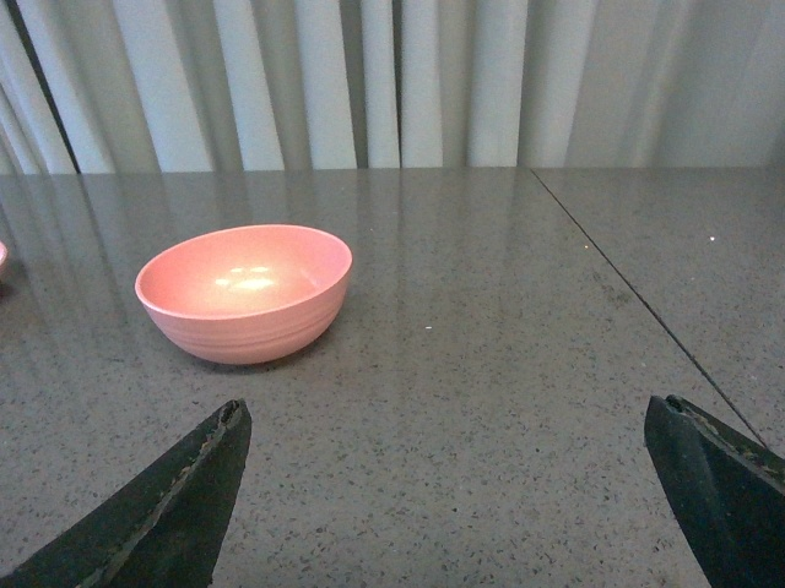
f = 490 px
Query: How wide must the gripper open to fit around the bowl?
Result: approx. 0.117 meters
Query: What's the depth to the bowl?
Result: approx. 0.377 meters
